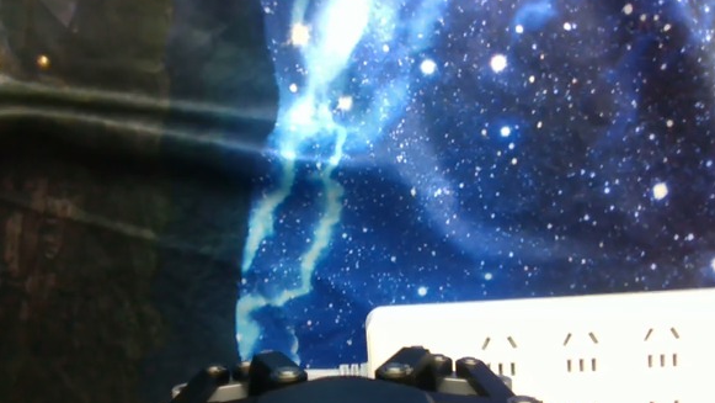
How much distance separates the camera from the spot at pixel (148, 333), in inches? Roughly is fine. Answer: Its depth is about 13in.
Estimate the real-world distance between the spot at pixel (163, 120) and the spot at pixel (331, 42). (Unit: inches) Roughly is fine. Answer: Around 4in.
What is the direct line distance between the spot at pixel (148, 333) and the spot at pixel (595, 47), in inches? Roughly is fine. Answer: They're about 12in apart.
